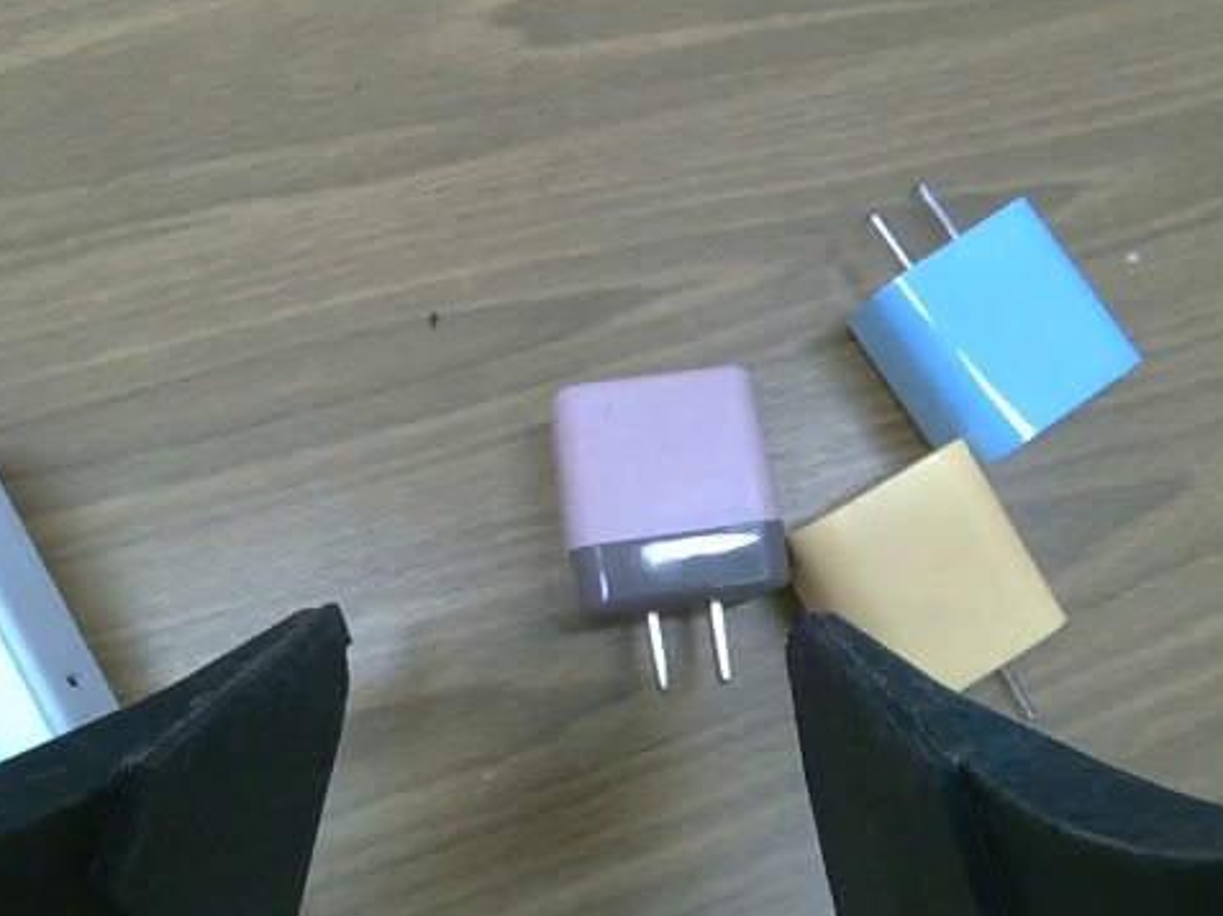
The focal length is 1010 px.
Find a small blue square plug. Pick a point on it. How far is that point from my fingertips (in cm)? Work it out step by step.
Where the fingertips would meet: at (567, 629), depth ≈ 14.9 cm
Small blue square plug: at (990, 337), depth ≈ 19.8 cm
Ahead = object depth - fingertip depth = 19.8 - 14.9 = 4.9 cm
Right of the fingertips ≈ 8.2 cm
Down from the fingertips ≈ -5.2 cm
Distance = sqrt(ahead^2 + right^2 + down^2) = sqrt(4.9^2 + 8.2^2 + (-5.2)^2) = 10.9 cm
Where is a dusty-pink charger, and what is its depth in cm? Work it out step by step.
Position in the image: (670, 517)
Edge pixels: (568, 544), (778, 514)
Span in the image = sqrt((778 - 568)^2 + (544 - 514)^2) = 212 px
Real span ≈ 4.0 cm
Distance from the camera = focal length * real span / span in the image = 1010 * 4.0 / 212 = 19.1 cm
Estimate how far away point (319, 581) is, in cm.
20.6
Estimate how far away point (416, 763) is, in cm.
20.3
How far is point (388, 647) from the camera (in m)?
0.206
